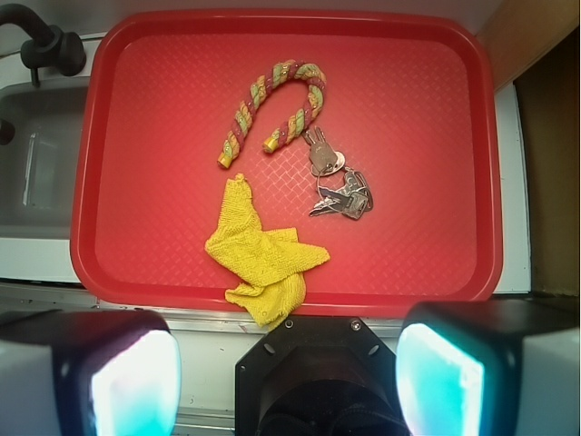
Given the point at [26, 126] and the yellow cloth seen at [261, 256], return the one farther from the camera.
Answer:
The point at [26, 126].
What's the depth of the red tray seen at [472, 163] in this frame? A rough figure will do.
Answer:
Roughly 307 mm.
depth from camera for the keys seen at [340, 196]
A rough figure will do.
Answer:
Roughly 305 mm.
How far does the camera sit from the point at [449, 277]? A rough figure will do.
Answer:
Roughly 297 mm.
What's the distance from my viewpoint to the point at [441, 63]? A rough figure will do.
Answer:
Roughly 318 mm.
Quick one: depth of the point at [385, 58]? A rough figure will do.
Answer:
Roughly 319 mm.
depth of the point at [235, 345]
A rough figure will do.
Answer:
Roughly 301 mm.
Estimate the distance from the camera to the point at [270, 242]. A rough figure will do.
Answer:
Roughly 289 mm.
